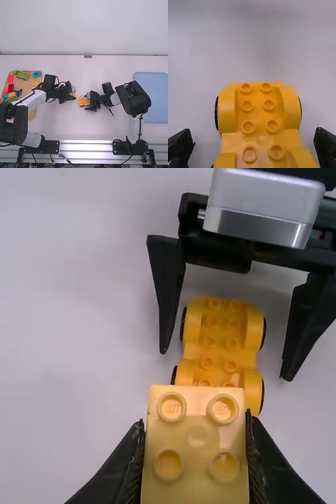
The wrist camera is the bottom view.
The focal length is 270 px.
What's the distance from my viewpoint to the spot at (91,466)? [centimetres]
about 18.1 centimetres

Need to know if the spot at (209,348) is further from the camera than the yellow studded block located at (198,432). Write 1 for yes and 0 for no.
1

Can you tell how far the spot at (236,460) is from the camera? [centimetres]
about 8.4 centimetres

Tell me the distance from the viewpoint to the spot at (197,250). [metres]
about 0.185 metres

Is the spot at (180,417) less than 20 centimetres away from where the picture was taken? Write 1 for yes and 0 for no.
1

